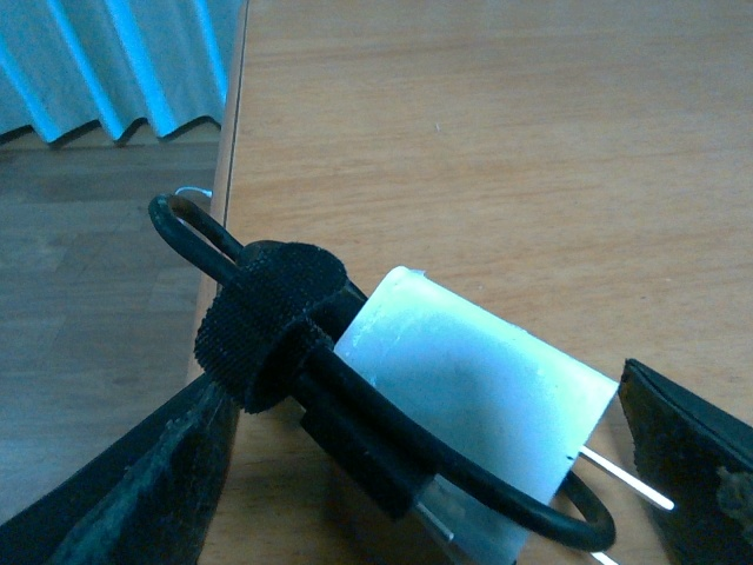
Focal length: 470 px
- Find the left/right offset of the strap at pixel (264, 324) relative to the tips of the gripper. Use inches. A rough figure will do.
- 1 in left
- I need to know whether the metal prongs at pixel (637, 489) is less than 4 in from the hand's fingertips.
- yes
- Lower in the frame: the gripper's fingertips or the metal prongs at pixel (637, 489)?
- the metal prongs at pixel (637, 489)
